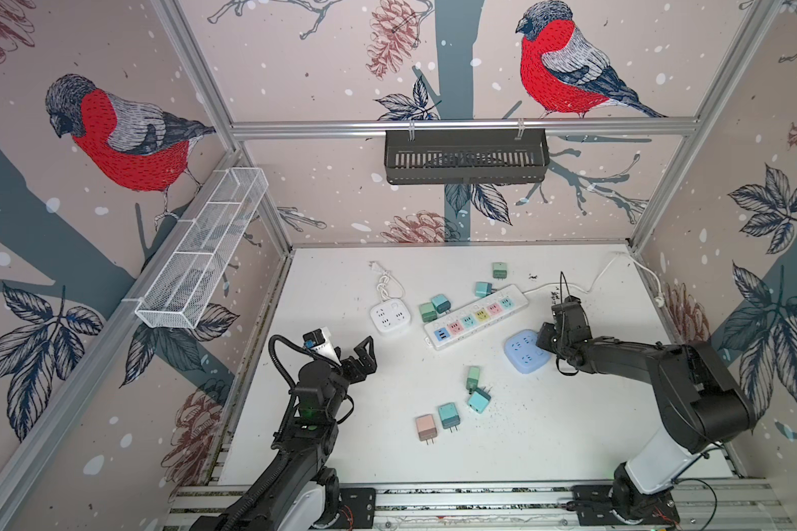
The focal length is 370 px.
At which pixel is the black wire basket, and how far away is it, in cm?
(425, 159), 107.9 cm
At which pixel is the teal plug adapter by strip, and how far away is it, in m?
(482, 289), 1.090 m
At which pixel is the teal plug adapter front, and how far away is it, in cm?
(450, 418), 84.2 cm
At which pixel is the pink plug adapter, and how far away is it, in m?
(427, 429), 0.833 m
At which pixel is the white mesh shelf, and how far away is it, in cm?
(167, 303), 70.1 cm
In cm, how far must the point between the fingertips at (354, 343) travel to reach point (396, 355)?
14.9
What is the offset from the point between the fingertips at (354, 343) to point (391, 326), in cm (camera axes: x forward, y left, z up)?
13.8, -6.7, 2.0
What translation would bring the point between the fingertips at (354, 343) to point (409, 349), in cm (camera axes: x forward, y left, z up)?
12.1, -11.9, -3.9
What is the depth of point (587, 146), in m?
1.015
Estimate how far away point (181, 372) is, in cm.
79.9
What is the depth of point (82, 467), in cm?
58.5
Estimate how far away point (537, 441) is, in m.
0.834
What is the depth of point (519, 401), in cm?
89.4
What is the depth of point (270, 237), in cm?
120.6
